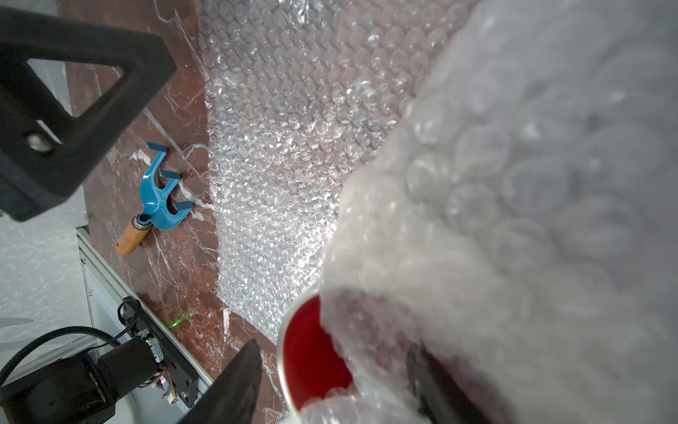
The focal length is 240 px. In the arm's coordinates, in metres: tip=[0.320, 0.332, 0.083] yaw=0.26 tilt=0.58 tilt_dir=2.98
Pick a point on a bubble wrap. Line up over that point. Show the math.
Bubble wrap: at (316, 69)
Going straight down, the gripper lands at: (389, 272)
Error right in the image ≈ -0.054 m
Error up in the image ≈ 0.119 m
Image right, in the arm's axes = (cos(yaw), sin(yaw)) = (cos(0.26), sin(0.26)) = (0.966, 0.257)
Image up, in the arm's axes = (-sin(yaw), cos(yaw)) = (-0.257, 0.966)
Move = error right · image right + error up · image up = -0.054 · (0.966, 0.257) + 0.119 · (-0.257, 0.966) = (-0.083, 0.101) m
New position = tip + move = (0.320, 0.332) + (-0.083, 0.101) = (0.237, 0.433) m
Distance to move = √((-0.083)² + 0.101²) = 0.131 m
Lined up before moving (within 0.02 m)? 0.131 ≥ 0.02, so no
